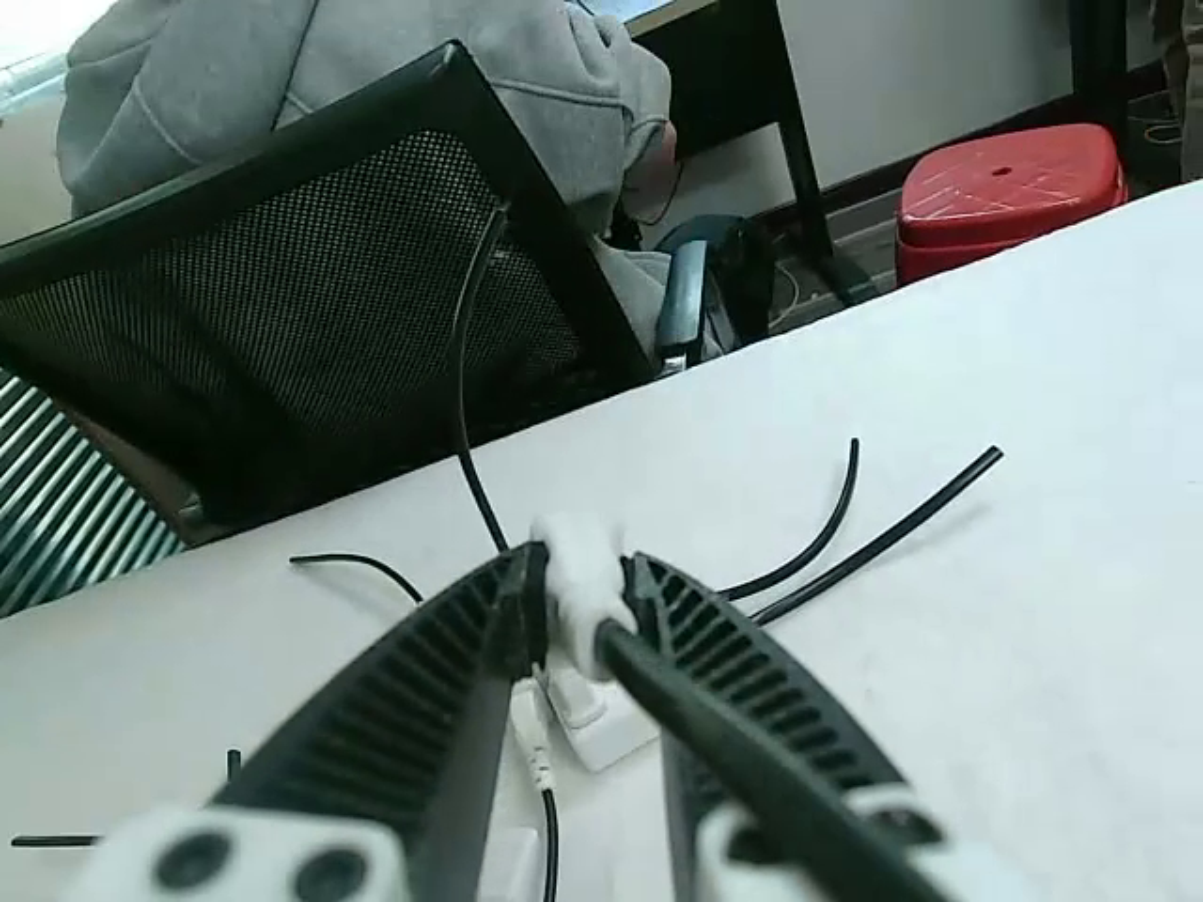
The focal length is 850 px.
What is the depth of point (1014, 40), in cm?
151.7
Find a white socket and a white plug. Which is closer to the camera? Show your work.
White socket: pixel (596, 726), depth: about 28.7 cm
White plug: pixel (574, 542), depth: about 13.7 cm
Depths: 13.7 < 28.7
Answer: white plug
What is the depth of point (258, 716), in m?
0.375
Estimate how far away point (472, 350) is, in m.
0.609
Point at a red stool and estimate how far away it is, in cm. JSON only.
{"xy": [1014, 185], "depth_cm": 98.9}
